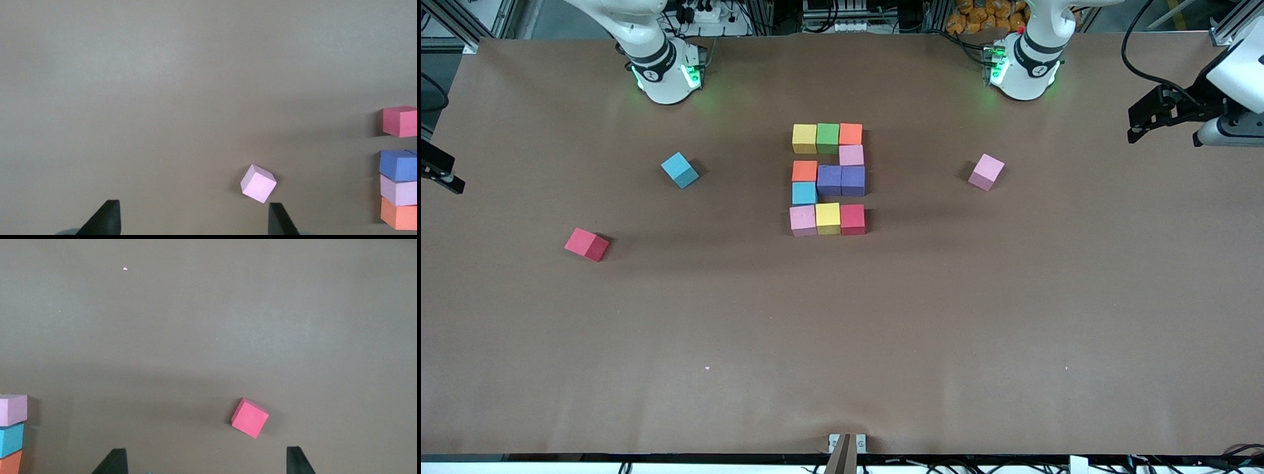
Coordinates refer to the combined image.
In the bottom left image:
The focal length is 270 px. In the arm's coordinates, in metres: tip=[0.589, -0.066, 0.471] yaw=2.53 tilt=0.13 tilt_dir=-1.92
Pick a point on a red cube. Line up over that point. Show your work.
Red cube: pixel (250, 418)
Going straight down, the gripper lands at: (226, 378)
Offset right in the picture ≈ 0.051 m
Offset up in the picture ≈ -0.080 m
Picture right, in the arm's axes = (cos(yaw), sin(yaw)) = (cos(2.53), sin(2.53)) = (-0.819, 0.574)
Picture up, in the arm's axes = (-sin(yaw), cos(yaw)) = (-0.574, -0.819)
Move = offset right · picture right + offset up · picture up = 0.051 · (-0.819, 0.574) + (-0.080) · (-0.574, -0.819) = (0.004, 0.095) m
New position = tip + move = (0.589, -0.066) + (0.004, 0.095) = (0.593, 0.029) m
Length of the move = √(0.004² + 0.095²) = 0.095 m
Lined up to begin with (within 0.02 m)? 0.095 ≥ 0.02, so no
